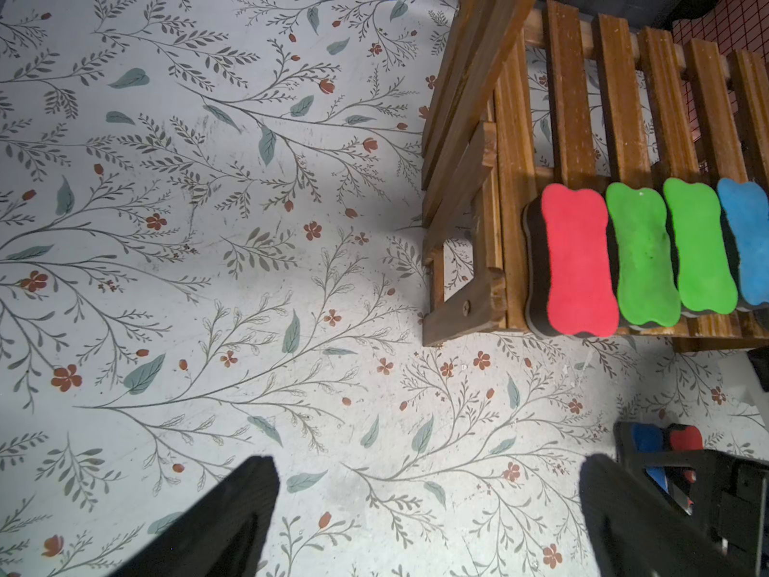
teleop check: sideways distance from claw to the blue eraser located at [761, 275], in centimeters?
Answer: Should be 18.5 cm right.
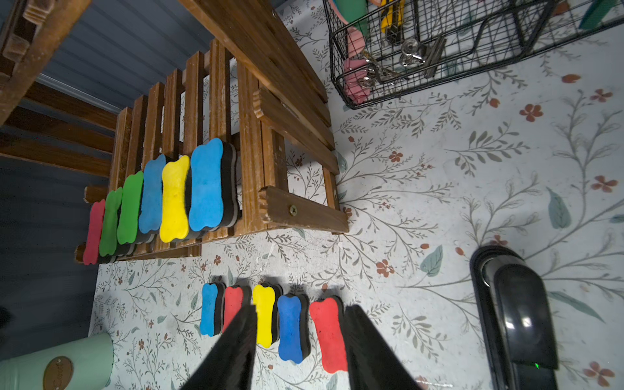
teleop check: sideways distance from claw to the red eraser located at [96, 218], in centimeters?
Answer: Should be 25.6 cm left.
